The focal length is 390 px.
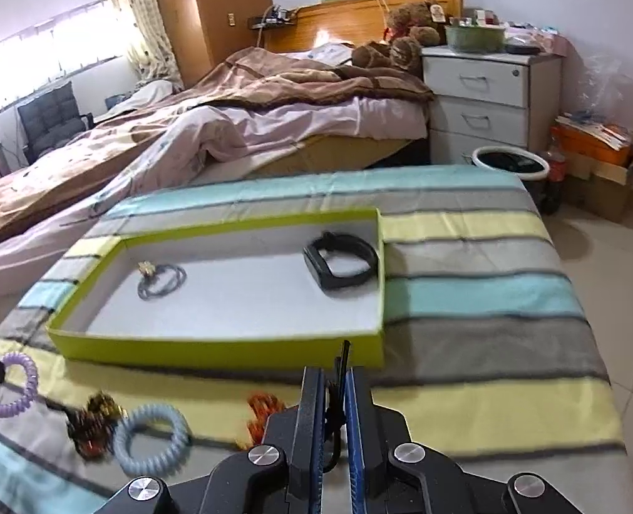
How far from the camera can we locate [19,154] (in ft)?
6.874

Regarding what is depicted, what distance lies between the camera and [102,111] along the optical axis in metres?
2.526

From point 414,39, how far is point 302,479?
1466 mm

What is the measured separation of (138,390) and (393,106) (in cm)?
119.8

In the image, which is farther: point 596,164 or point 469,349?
point 596,164

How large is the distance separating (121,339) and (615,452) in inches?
12.79

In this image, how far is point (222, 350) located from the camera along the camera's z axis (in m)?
0.237

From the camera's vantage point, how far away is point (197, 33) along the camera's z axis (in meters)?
2.169

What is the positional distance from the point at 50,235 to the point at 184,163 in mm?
357

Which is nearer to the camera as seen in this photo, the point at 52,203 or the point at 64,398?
the point at 64,398

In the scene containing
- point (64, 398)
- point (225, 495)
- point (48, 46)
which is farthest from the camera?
point (48, 46)

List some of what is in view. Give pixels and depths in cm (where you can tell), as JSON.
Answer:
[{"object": "black cord", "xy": [334, 413]}, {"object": "tray", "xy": [221, 347], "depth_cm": 23.5}]

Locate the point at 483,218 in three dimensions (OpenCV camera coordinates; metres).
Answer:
(0.162, -0.040, 0.352)

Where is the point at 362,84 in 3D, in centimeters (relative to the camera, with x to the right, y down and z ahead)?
(14.9, -58.2, 120.3)

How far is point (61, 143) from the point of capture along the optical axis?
6.846 ft

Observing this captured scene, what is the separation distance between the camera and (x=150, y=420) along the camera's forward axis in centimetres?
22.4

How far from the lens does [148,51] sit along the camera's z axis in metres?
2.465

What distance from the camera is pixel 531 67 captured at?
0.957 m
